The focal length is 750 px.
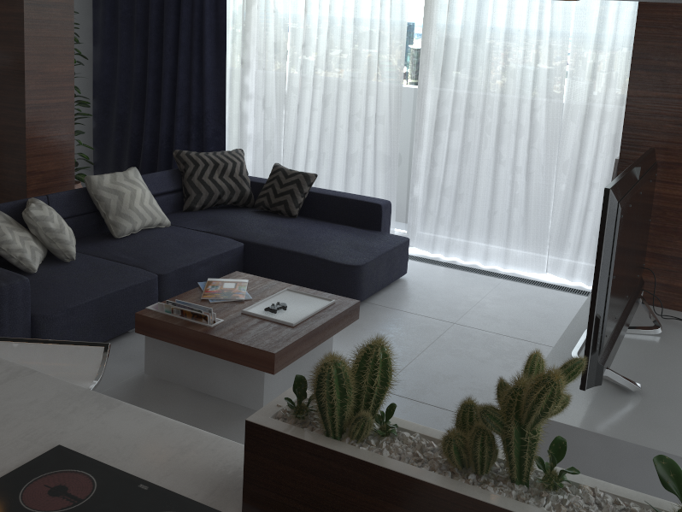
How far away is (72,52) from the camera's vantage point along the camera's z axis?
583 cm

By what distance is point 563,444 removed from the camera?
1382 millimetres

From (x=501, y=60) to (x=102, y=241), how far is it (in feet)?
10.1

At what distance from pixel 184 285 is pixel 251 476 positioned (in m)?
3.14

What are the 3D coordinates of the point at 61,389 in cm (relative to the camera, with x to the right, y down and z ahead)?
(-73, 35, 207)

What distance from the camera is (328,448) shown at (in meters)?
1.47

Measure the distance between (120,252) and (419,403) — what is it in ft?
6.93

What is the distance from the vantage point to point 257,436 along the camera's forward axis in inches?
61.0

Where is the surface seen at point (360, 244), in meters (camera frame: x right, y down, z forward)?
(0.13, -0.08, 5.16)

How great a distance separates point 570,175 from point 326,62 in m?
2.20

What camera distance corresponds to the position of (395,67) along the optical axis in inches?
233

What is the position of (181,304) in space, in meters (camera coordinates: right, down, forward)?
(-0.76, 0.23, 3.70)

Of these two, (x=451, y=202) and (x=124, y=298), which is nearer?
(x=124, y=298)

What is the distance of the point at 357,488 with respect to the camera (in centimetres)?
146

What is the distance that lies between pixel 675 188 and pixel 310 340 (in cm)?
187

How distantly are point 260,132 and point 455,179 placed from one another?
6.21 feet

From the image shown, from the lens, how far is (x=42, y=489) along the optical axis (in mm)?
1653

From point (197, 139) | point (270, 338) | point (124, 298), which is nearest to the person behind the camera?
point (270, 338)

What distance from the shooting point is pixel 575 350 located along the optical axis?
3.10 meters

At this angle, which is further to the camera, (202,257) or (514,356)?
(202,257)

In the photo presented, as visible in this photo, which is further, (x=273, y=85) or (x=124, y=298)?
(x=273, y=85)

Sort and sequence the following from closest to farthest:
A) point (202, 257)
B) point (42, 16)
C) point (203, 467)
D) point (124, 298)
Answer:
1. point (203, 467)
2. point (124, 298)
3. point (202, 257)
4. point (42, 16)

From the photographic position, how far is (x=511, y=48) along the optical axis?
17.6 ft
